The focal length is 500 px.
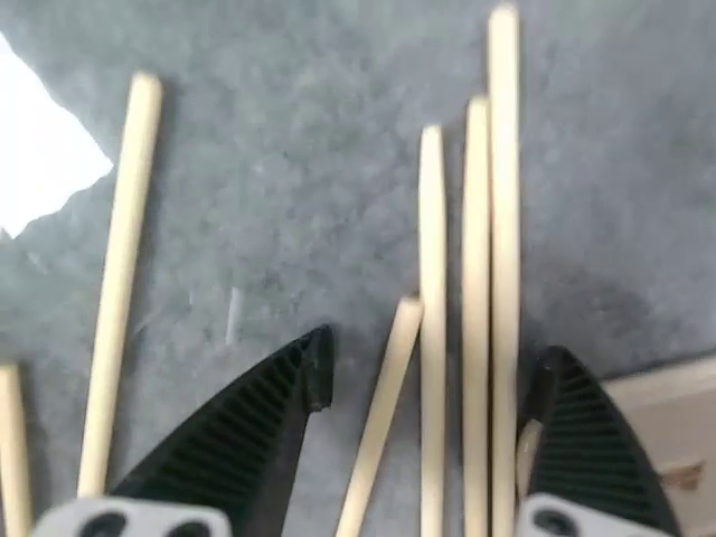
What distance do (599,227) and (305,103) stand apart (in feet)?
0.225

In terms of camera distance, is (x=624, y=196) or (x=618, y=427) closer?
(x=618, y=427)

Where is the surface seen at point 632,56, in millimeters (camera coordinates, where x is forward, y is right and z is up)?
(102, 53, 43)

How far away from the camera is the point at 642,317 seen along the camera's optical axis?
0.119 metres

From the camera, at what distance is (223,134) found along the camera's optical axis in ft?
0.331

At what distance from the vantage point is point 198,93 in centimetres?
9.8

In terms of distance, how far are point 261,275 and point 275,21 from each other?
5.1 cm

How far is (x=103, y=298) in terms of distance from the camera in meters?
0.107

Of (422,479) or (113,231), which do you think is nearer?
(113,231)

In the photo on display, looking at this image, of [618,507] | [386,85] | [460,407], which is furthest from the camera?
[460,407]

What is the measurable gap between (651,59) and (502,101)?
0.033m

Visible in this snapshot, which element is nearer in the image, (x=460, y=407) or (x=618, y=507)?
(x=618, y=507)

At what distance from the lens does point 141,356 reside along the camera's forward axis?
0.372ft

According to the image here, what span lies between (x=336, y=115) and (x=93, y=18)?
48mm

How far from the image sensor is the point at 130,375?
0.115 m

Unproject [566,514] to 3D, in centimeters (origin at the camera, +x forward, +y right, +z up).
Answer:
(7.3, 2.8, -3.5)

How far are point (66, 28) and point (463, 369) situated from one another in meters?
0.107

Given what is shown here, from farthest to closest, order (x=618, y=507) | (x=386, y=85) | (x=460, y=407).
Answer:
1. (x=460, y=407)
2. (x=386, y=85)
3. (x=618, y=507)

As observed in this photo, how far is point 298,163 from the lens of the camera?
0.340 ft

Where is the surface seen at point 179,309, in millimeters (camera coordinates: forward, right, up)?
(111, -42, -9)

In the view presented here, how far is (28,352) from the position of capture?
0.111 m

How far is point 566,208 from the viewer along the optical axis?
0.110 m

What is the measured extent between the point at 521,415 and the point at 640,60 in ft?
0.272
